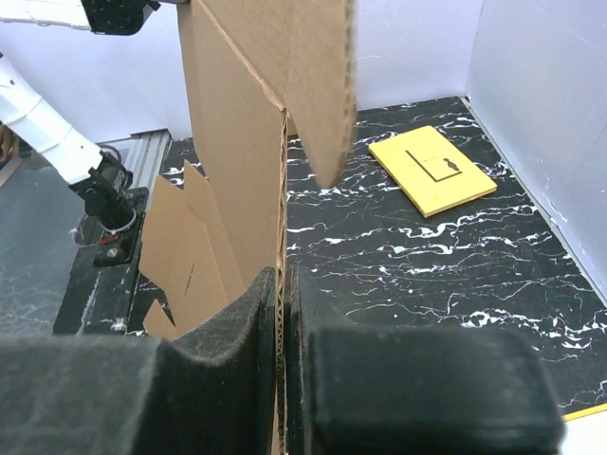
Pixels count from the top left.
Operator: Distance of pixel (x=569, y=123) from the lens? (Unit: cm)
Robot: Pixel (x=569, y=123) has a depth from the camera of 57.7 centimeters.
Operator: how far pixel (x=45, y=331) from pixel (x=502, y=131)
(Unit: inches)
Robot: The segment joining pixel (x=45, y=331) and pixel (x=502, y=131) has a length of 36.1 inches.
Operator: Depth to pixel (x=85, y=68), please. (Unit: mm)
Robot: The camera is separated from pixel (x=85, y=68) by 801 millimeters.
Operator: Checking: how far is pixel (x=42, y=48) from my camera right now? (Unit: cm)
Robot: In camera coordinates, pixel (x=42, y=48) has a depth of 76.4 centimeters.
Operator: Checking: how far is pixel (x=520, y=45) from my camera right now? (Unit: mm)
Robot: In this image, the depth of pixel (x=520, y=45) is roughly 669 millimeters.
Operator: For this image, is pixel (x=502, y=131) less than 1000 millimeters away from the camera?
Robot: yes
